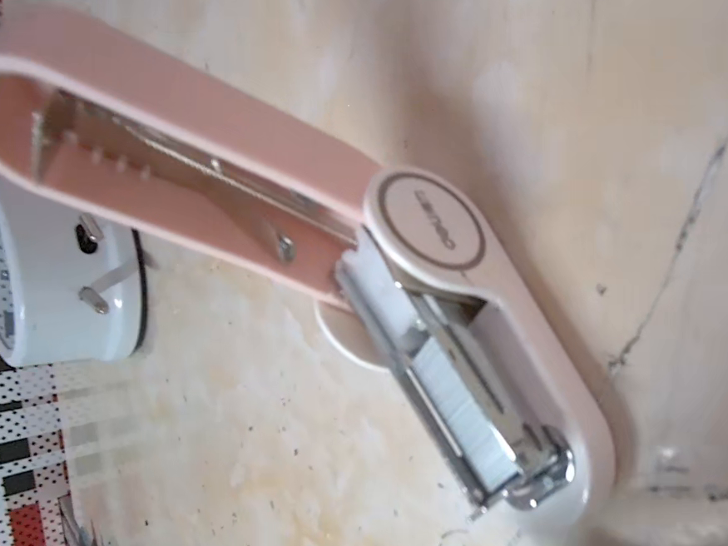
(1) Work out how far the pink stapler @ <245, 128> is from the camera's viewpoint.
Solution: approximately 4 in
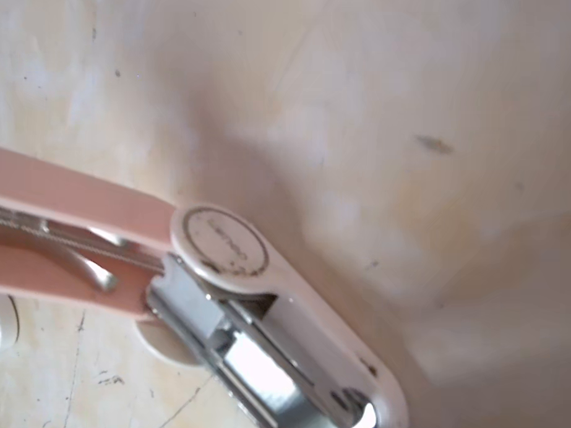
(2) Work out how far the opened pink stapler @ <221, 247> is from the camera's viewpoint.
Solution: approximately 3 in
